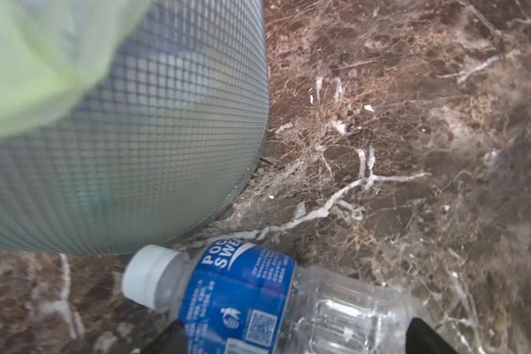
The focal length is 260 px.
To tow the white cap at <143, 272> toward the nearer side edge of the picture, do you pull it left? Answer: Yes.
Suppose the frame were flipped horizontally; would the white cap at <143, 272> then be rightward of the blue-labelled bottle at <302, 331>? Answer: Yes.
